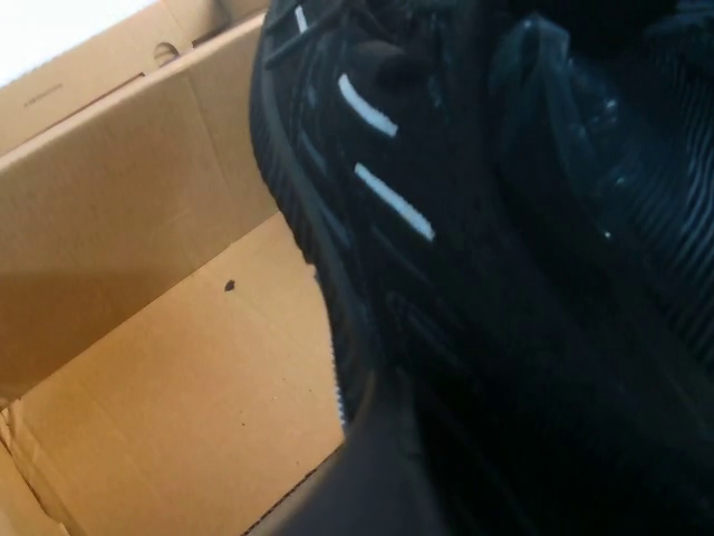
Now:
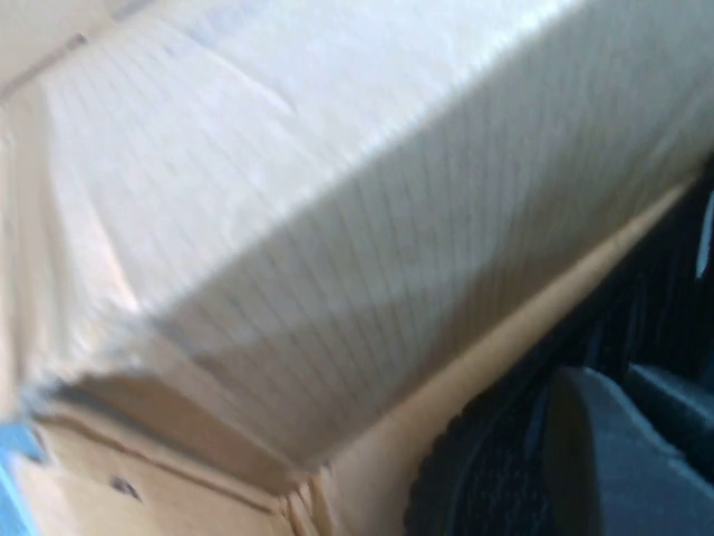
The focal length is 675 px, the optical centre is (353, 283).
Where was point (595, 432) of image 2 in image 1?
on the gripper
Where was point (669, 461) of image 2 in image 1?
on the gripper
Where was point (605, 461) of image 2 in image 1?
on the gripper
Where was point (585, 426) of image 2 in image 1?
on the gripper
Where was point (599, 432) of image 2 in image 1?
on the gripper
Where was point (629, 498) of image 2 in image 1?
on the gripper
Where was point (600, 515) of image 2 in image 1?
on the gripper
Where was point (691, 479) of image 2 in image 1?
on the gripper
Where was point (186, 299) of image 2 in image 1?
out of view
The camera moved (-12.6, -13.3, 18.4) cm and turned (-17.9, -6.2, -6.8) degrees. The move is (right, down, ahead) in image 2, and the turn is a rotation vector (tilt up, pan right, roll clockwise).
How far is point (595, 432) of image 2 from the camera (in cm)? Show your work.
Same point in image 1: it moves with the camera, so can't triangulate
Estimated depth ≈ 8.8 cm
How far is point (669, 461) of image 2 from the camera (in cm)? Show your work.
Same point in image 1: it moves with the camera, so can't triangulate
Estimated depth ≈ 8.7 cm
